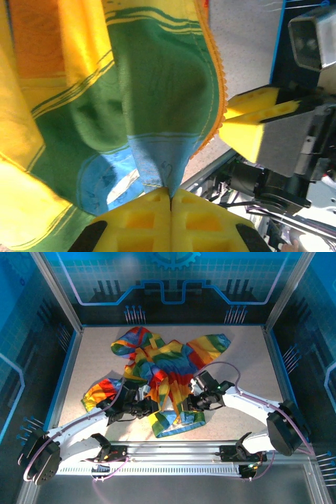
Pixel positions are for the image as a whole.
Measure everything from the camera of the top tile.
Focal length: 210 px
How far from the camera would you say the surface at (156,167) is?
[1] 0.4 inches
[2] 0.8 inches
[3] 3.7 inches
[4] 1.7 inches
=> [3]
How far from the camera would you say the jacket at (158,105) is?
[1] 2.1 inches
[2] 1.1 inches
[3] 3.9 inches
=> [3]
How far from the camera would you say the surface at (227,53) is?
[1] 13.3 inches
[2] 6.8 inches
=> [1]
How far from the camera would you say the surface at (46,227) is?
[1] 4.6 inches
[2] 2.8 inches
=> [1]
